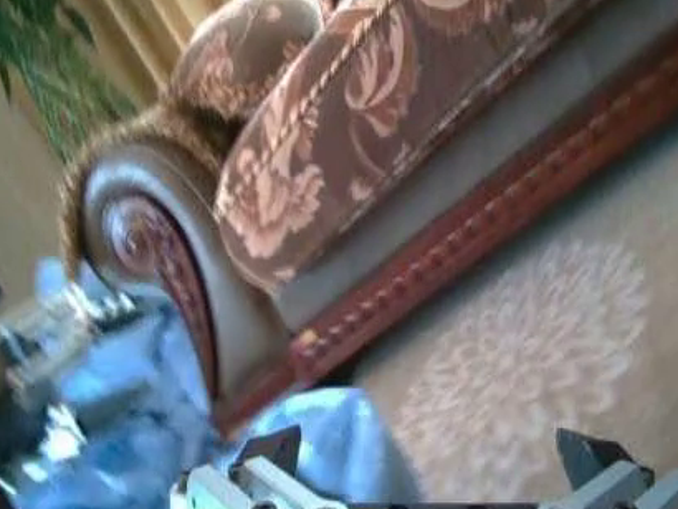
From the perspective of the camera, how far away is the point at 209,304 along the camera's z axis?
3.715ft

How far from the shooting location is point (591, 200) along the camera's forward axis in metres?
0.949

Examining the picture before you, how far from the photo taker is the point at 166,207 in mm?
1084

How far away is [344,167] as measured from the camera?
0.875 metres

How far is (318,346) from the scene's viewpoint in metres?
1.085

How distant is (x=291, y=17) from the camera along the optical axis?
1.104m

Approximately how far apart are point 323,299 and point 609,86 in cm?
58.6

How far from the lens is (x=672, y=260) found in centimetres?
68.4

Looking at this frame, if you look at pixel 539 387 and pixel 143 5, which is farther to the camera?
pixel 143 5

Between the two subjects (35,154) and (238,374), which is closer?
(238,374)

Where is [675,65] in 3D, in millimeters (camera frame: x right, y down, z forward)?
(503, -213, 754)

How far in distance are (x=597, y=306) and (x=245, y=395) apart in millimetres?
736

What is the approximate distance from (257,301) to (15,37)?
144.0 cm

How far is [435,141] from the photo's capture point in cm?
83.9

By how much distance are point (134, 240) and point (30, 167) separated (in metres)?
1.582

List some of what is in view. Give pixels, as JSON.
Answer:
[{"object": "bag", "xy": [318, 438]}]

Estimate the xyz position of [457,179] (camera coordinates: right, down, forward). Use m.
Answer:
(0.206, -0.098, 0.915)

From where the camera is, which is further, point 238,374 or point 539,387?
point 238,374
